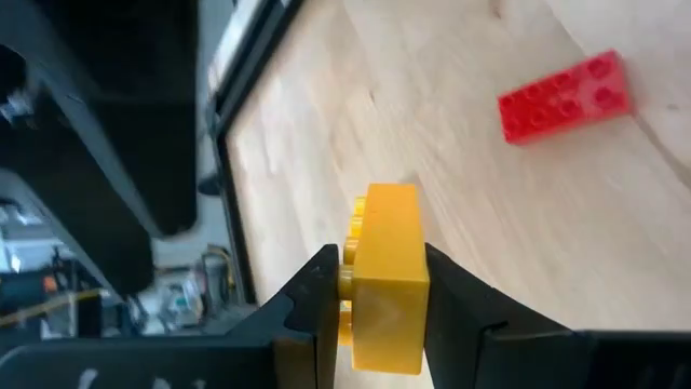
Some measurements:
> Width of the red block near (577, 97) please. Use mm. Tell me briefly.
It measures about 31 millimetres.
> quick check: the red block near (577, 97) or the yellow block near (390, 285) closer to cam? Tell me briefly.
The yellow block sits closer.
> Quick check: how far is the red block near (577, 97) from the yellow block near (390, 285), in mm? Tell me briefly.
171 millimetres
